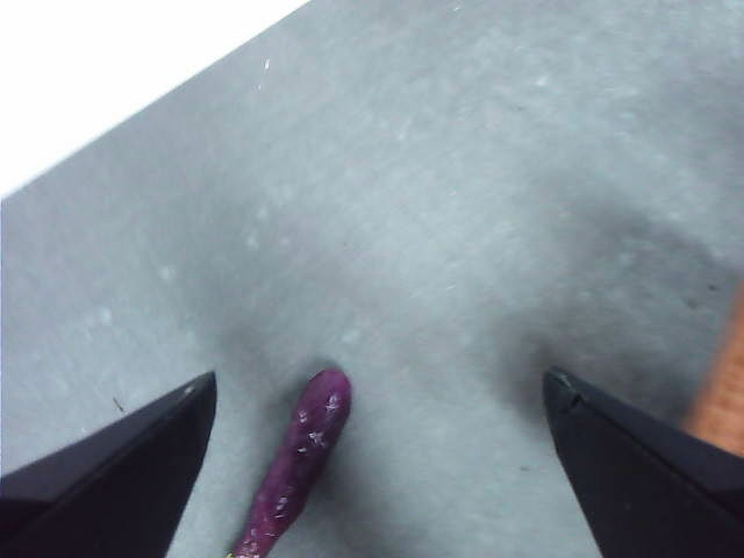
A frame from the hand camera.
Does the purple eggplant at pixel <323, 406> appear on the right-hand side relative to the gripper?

no

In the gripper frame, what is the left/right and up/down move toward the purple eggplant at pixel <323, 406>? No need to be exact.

In the end effector's frame, pointing the fingers straight at the purple eggplant at pixel <323, 406> calls for a shift of 2 in to the left and 6 in down.

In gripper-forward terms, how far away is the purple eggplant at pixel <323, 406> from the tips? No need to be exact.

Ignoring sideways offset, the purple eggplant at pixel <323, 406> is ahead of the fingertips along the gripper's axis by 9 in.

